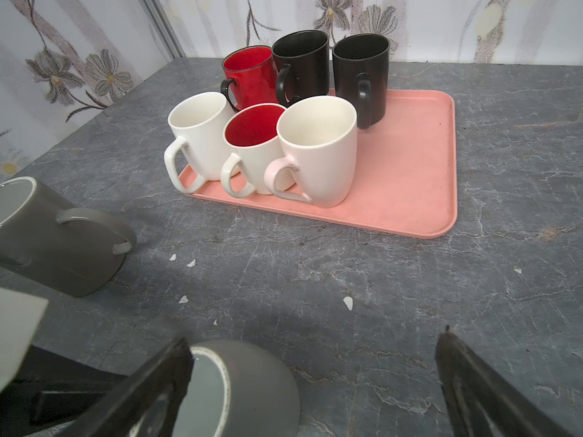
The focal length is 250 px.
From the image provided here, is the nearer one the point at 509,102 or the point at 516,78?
the point at 509,102

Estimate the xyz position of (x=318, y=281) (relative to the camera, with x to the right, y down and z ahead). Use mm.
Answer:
(30, 61, 260)

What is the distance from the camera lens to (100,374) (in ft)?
0.545

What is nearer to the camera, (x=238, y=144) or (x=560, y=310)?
(x=560, y=310)

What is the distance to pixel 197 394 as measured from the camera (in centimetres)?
13.7

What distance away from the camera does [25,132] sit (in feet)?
1.850

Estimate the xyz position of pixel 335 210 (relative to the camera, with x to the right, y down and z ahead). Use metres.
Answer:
(0.056, -0.010, 0.303)

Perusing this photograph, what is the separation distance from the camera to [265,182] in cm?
24.1

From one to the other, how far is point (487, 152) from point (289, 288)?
303 millimetres

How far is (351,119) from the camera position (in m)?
0.242

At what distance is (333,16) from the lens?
1.714 ft

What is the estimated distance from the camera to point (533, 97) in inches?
13.36

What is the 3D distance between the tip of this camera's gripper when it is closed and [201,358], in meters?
0.079

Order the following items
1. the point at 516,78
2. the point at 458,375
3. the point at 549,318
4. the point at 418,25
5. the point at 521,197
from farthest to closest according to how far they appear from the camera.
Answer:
the point at 418,25
the point at 516,78
the point at 521,197
the point at 549,318
the point at 458,375

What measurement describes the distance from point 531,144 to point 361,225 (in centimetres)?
25.5

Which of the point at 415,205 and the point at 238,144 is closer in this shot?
the point at 415,205

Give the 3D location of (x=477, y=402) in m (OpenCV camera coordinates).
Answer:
(0.054, 0.050, 0.069)

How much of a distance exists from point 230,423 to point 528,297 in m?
0.254

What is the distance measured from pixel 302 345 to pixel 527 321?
0.195 m

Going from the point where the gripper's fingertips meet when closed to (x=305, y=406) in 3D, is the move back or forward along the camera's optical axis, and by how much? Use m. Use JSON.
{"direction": "forward", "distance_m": 0.109}

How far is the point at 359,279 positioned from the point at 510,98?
37.0 cm

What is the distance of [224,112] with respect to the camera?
1.064ft

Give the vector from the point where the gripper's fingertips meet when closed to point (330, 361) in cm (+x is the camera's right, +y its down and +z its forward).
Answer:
(2.8, 6.9, 12.2)

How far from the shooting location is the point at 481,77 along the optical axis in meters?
0.394

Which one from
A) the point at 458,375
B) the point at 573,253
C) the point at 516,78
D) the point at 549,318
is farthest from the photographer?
the point at 516,78

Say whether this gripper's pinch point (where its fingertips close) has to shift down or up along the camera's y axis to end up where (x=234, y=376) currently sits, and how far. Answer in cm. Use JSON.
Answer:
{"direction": "down", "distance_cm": 3.2}

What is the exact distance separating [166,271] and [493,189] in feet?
1.312
